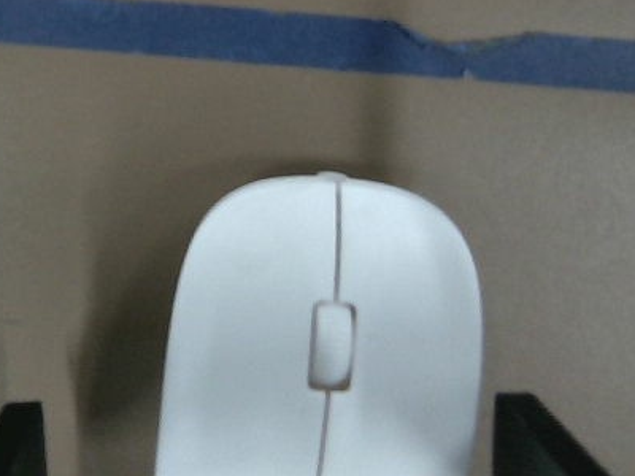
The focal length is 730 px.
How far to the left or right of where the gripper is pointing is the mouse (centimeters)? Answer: right by 0.7
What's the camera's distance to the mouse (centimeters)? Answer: 12.6
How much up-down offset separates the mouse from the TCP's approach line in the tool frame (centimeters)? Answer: up by 2.1
